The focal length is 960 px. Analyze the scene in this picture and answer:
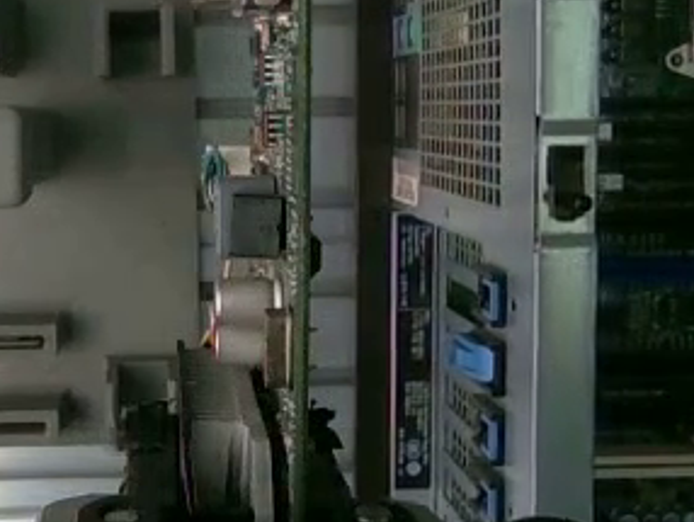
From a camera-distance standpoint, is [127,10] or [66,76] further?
[66,76]

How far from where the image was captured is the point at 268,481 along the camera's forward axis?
0.403 ft

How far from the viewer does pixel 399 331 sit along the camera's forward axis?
42.2 cm

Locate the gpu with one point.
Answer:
(282, 183)

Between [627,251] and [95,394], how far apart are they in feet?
0.771

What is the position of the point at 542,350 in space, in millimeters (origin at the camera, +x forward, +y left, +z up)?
(269, -50, -23)

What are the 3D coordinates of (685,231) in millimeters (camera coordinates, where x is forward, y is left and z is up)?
(434, -140, 14)

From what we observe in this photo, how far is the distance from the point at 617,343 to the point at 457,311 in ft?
0.270

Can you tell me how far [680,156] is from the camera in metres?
0.428

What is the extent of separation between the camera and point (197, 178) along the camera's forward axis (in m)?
0.407

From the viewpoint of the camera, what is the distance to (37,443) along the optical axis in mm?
390

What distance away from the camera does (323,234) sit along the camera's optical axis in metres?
0.426

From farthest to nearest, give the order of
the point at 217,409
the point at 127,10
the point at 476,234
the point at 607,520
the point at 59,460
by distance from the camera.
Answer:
the point at 607,520
the point at 59,460
the point at 127,10
the point at 476,234
the point at 217,409

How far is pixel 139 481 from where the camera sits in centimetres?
12.2

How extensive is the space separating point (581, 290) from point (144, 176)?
0.204m

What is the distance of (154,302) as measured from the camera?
0.412 metres

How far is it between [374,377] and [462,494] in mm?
61

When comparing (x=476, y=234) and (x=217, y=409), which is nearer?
(x=217, y=409)
